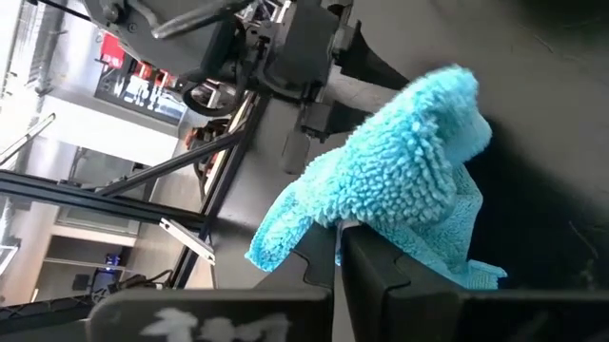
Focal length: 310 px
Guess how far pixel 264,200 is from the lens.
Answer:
Looks like 50.3 centimetres.
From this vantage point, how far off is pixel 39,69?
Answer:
It's roughly 415.2 centimetres from the lens.
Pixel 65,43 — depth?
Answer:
I'd say 414.2 centimetres.
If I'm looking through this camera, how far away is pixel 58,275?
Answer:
Estimated at 433.9 centimetres.
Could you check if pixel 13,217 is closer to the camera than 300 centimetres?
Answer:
nope
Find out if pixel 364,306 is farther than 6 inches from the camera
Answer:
nope
